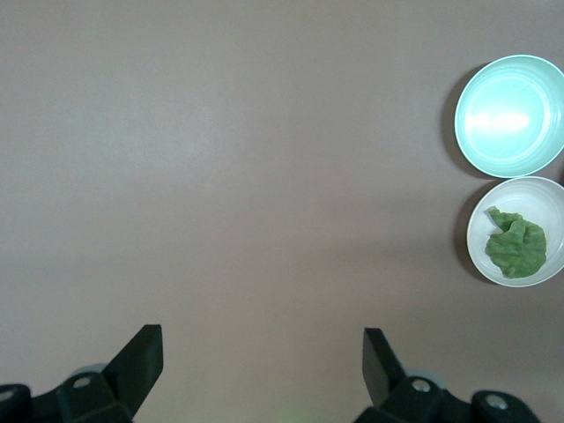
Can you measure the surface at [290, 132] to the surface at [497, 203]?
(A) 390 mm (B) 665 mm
A
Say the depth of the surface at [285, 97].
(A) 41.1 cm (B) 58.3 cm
B
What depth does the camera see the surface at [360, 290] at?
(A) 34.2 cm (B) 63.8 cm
B
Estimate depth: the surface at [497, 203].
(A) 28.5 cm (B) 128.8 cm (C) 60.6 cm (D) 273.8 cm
C
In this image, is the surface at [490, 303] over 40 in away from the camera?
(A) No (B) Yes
A
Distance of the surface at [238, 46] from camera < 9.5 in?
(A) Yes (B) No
B
